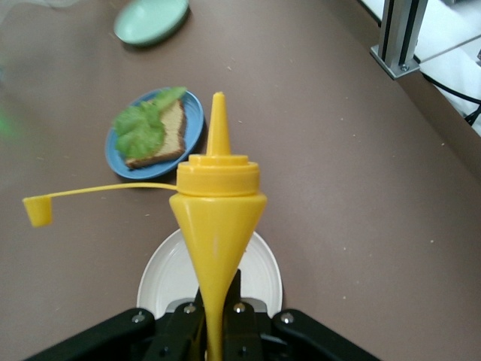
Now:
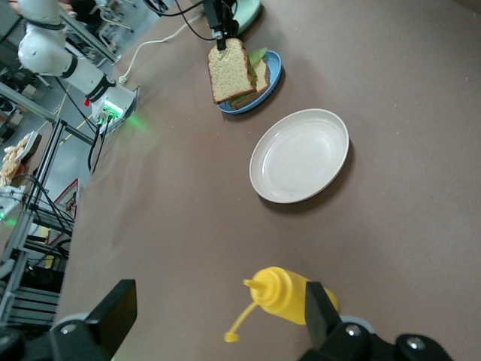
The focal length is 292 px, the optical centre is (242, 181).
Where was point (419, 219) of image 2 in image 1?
out of view
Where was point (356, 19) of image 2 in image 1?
[304, 85]
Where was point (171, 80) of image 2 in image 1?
[53, 78]
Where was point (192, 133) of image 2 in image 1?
[67, 183]
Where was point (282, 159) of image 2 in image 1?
[187, 285]
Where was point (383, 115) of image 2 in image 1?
[328, 256]
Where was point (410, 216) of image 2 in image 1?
out of view
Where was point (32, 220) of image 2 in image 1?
out of view
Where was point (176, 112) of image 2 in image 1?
[50, 137]
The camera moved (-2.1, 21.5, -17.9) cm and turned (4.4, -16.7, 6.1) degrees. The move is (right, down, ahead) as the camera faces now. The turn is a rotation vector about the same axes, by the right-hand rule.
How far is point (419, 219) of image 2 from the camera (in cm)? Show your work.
Same point in image 1: out of view, so can't triangulate
Depth by eye: about 38.1 cm
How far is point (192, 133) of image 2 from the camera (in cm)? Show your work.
Same point in image 1: (67, 183)
Lens distortion: small
Without the rotation = (67, 183) rotated by (-4.4, 16.7, -6.1) degrees = (169, 216)
Disparity in y = 216 - 133 = 83 px
Pixels from centre = 216 - 181 = 35 px
Depth = (focal length * move down - pixels from centre * move ahead) / disparity = (292 * 21.5 - 35 * (-17.9)) / 83 = (6278 - (-626.5)) / 83 = 6904.5 / 83 = 83.2 cm
